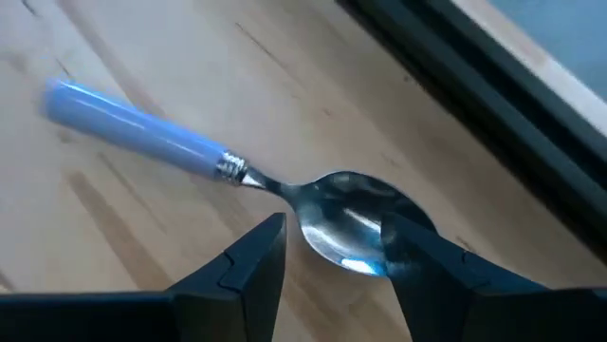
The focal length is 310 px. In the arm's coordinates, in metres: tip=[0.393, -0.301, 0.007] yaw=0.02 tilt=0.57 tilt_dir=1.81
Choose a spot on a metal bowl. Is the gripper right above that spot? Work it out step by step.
Metal bowl: pixel (346, 220)
Going straight down, the gripper lands at: (338, 224)
Gap right in the picture ≈ 0.003 m
Gap up in the picture ≈ 0.002 m
Picture right, in the arm's axes = (cos(yaw), sin(yaw)) = (cos(0.02), sin(0.02)) = (1.000, 0.020)
Picture up, in the arm's axes = (-sin(yaw), cos(yaw)) = (-0.020, 1.000)
Move = gap right * picture right + gap up * picture up = 0.003 * (1.000, 0.020) + 0.002 * (-0.020, 1.000) = (0.003, 0.002) m
Target = tip + move = (0.393, -0.301) + (0.003, 0.002) = (0.396, -0.299) m
Length of the move = sqrt(0.003^2 + 0.002^2) = 0.004 m
Lined up (within 0.02 m)? 0.004 < 0.02, so yes
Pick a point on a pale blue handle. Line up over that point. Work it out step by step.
Pale blue handle: pixel (133, 128)
Going straight down, the gripper lands at: (338, 224)
Gap right in the picture ≈ -0.079 m
Gap up in the picture ≈ 0.038 m
Picture right, in the arm's axes = (cos(yaw), sin(yaw)) = (cos(0.02), sin(0.02)) = (1.000, 0.020)
Picture up, in the arm's axes = (-sin(yaw), cos(yaw)) = (-0.020, 1.000)
Move = gap right * picture right + gap up * picture up = -0.079 * (1.000, 0.020) + 0.038 * (-0.020, 1.000) = (-0.080, 0.036) m
Target = tip + move = (0.393, -0.301) + (-0.080, 0.036) = (0.313, -0.265) m
Length of the move = sqrt((-0.080)^2 + 0.036^2) = 0.088 m
Lined up to begin with (within 0.02 m)? 0.088 >= 0.02, so no
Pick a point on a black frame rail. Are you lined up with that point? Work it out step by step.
Black frame rail: pixel (493, 104)
Going straight down, the gripper lands at: (338, 224)
Gap right in the picture ≈ 0.052 m
Gap up in the picture ≈ 0.039 m
Picture right, in the arm's axes = (cos(yaw), sin(yaw)) = (cos(0.02), sin(0.02)) = (1.000, 0.020)
Picture up, in the arm's axes = (-sin(yaw), cos(yaw)) = (-0.020, 1.000)
Move = gap right * picture right + gap up * picture up = 0.052 * (1.000, 0.020) + 0.039 * (-0.020, 1.000) = (0.051, 0.040) m
Target = tip + move = (0.393, -0.301) + (0.051, 0.040) = (0.444, -0.261) m
Length of the move = sqrt(0.051^2 + 0.040^2) = 0.065 m
Lined up (within 0.02 m)? 0.065 >= 0.02, so no
